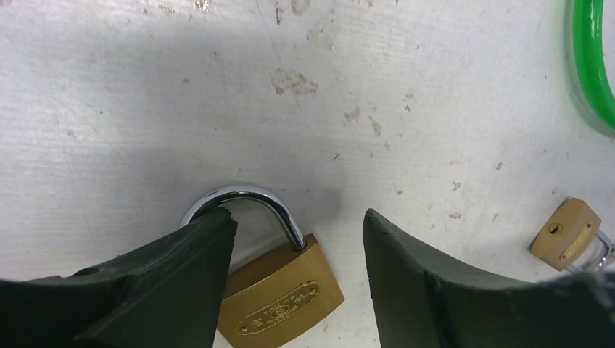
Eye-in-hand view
Give me the fingertip distance to the steel shackle at (238, 191). Measure in centimetres. Format: JSON
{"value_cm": 2.9}

How far left or right of the fingertips is the brass padlock at (283, 293), in centimetres? Format: JSON Use signs: + is right.
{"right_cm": -0.6}

How far back from the lens is the brass padlock at (283, 293), in centimetres? Format: JSON
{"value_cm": 15.8}

